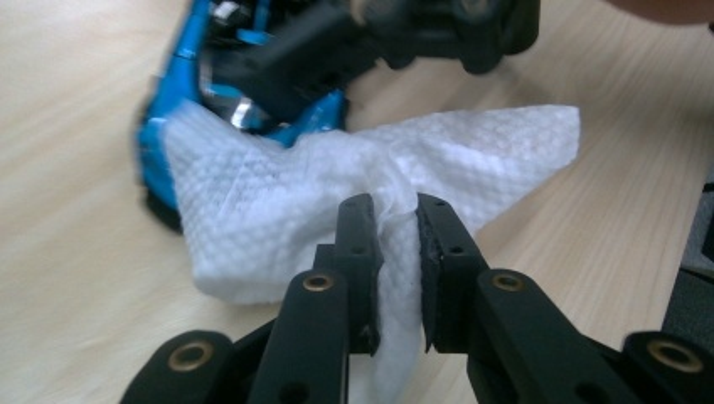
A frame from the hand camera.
**Question:** what depth is the point at (73, 325) at
Reply in plain English.
**Answer:** Depth: 4.2 inches.

**Question:** Guess how far the point at (90, 54) is from the lens. Reply in plain English.
**Answer:** Estimated at 5.9 inches.

**Question:** Please tell me whether the point at (113, 354) or the point at (191, 36) is farther from the camera. Reply in plain English.
**Answer:** The point at (191, 36) is the farther one.

**Question:** Tell me the distance between the camera and the point at (649, 248). Reply in plain English.
**Answer:** About 6.5 inches from the camera.

**Question:** Need depth of the point at (420, 212) from the camera. Reply in plain English.
**Answer:** The depth is 3.4 inches.

**Question:** Find the distance between the point at (341, 266) and the camera. Reply in plain English.
**Answer:** 2.7 inches.

**Question:** distance between the point at (113, 354) and the point at (90, 54)? Reply in plain English.
**Answer:** About 4.7 inches, straight-line.

